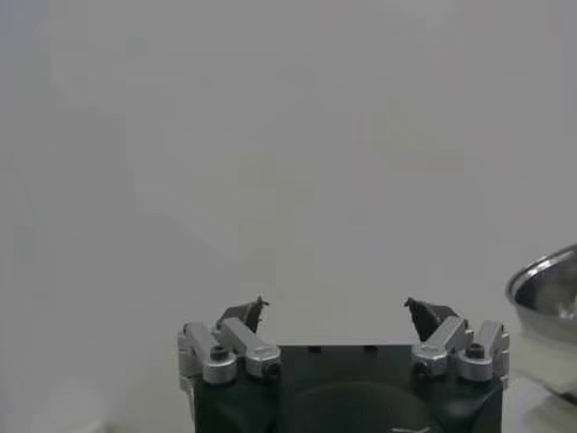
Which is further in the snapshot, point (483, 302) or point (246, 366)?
point (483, 302)

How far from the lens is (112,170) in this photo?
2.210ft

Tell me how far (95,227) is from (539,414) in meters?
0.673

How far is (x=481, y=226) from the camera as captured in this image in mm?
626

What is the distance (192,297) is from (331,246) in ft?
0.838

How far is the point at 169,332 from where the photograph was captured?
0.684 m

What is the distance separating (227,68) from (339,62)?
184mm

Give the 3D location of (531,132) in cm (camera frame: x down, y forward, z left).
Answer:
(-14.0, 61.1, -40.4)

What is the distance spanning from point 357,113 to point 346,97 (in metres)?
0.033

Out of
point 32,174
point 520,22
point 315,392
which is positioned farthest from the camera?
point 32,174

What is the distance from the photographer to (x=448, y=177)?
2.054ft

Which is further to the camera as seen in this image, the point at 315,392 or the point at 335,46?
the point at 335,46

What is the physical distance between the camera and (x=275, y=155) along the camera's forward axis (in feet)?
2.126

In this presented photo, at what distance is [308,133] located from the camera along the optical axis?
641 millimetres

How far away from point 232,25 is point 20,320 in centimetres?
62.4

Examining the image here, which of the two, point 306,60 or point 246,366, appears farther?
point 306,60

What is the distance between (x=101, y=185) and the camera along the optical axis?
677 mm

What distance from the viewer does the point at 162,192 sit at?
669mm

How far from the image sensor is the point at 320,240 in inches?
25.58

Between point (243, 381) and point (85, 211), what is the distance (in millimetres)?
631

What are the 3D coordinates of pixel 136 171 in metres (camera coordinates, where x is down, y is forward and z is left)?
(-0.076, 0.670, 0.254)

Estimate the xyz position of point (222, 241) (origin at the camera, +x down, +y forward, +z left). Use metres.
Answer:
(0.043, 0.665, 0.110)

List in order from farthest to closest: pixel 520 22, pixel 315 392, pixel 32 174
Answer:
pixel 32 174
pixel 520 22
pixel 315 392
